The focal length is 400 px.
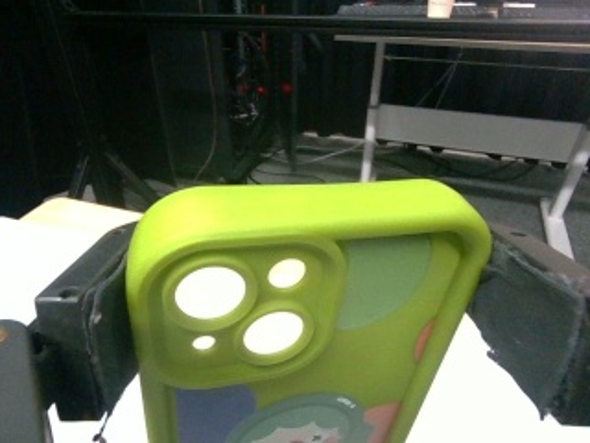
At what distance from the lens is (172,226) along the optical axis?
6.9 centimetres

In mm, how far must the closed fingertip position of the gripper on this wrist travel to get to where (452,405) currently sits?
296

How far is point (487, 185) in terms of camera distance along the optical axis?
1.879 meters

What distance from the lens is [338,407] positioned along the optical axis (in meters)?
0.097

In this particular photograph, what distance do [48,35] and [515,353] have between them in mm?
1549

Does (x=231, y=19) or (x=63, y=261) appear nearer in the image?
(x=63, y=261)

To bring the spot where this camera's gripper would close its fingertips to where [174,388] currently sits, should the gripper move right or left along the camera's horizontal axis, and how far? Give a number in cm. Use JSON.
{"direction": "left", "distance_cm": 2.6}

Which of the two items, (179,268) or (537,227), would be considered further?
(537,227)

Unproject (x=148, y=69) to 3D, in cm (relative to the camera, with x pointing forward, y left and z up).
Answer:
(131.7, 49.5, 51.4)

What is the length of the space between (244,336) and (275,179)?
1876 mm

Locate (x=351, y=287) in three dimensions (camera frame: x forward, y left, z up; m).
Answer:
(0.080, -0.011, -0.013)

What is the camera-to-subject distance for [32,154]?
1.326 metres

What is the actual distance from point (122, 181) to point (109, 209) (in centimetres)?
107.9

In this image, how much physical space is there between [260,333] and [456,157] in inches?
85.97

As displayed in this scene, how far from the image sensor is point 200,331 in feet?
0.245

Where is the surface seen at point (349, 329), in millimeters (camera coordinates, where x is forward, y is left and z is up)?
(86, -11, -23)

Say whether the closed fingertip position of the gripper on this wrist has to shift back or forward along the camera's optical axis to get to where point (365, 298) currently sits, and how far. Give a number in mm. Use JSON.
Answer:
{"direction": "back", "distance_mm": 30}

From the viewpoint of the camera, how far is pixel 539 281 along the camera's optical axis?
77mm

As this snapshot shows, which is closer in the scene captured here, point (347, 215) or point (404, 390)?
point (347, 215)

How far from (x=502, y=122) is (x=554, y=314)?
1.667 metres

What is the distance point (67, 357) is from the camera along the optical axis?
65 millimetres

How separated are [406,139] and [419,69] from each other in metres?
0.319

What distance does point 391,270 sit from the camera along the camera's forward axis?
0.266 ft

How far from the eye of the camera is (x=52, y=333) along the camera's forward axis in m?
0.064

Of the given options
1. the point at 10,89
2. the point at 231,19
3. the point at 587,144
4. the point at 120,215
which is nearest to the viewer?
the point at 120,215

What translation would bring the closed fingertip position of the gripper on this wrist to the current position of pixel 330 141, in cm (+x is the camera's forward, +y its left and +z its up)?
(213.5, -19.5, 45.3)

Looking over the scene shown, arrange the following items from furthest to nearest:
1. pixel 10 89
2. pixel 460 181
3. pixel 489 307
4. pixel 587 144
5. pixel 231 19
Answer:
pixel 460 181 → pixel 587 144 → pixel 10 89 → pixel 231 19 → pixel 489 307
